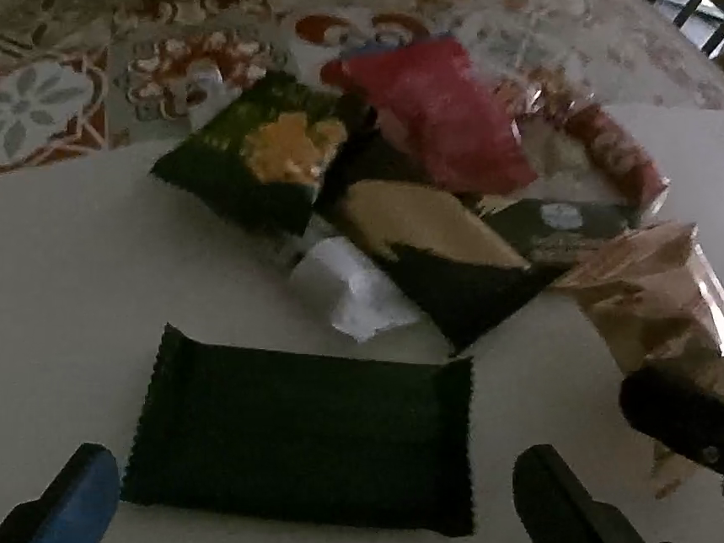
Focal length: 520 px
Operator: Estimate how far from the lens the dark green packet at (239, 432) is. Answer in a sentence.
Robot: The z-distance from the camera to the dark green packet at (239, 432) is 5.3 in.
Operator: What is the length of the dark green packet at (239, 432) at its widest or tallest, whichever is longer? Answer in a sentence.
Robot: The span of the dark green packet at (239, 432) along its longest direction is 3.5 in.
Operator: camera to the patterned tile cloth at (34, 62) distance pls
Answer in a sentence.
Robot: From the look of it, the patterned tile cloth at (34, 62) is 8.9 in from the camera.
